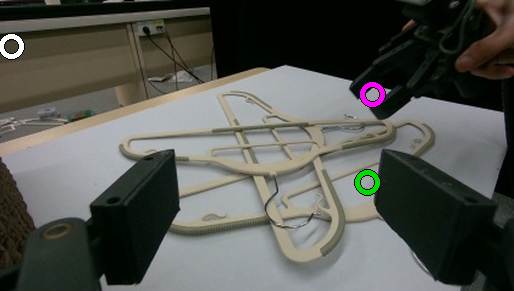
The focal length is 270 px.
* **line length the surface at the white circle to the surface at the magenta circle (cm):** 165.7
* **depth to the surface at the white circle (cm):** 128.2
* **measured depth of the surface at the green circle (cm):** 31.2
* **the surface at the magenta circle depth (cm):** 54.7
